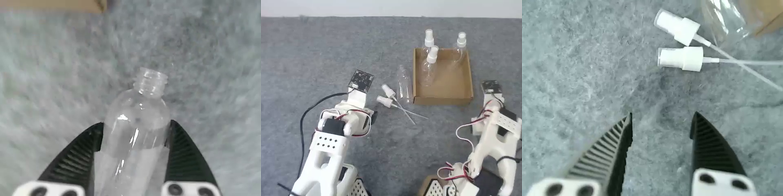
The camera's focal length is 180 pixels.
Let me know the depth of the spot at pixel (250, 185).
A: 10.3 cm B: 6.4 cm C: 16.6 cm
C

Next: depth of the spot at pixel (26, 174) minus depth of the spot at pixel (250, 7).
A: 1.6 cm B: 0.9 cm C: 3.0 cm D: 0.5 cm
C

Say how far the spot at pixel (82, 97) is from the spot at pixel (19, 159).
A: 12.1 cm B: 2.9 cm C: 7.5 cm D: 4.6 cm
C

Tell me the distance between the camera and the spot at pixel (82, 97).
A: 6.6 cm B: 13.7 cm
B

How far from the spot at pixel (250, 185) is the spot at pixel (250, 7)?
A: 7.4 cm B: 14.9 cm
B

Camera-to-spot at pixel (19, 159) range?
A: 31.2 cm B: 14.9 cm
B

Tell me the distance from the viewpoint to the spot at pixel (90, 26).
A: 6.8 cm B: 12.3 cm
B

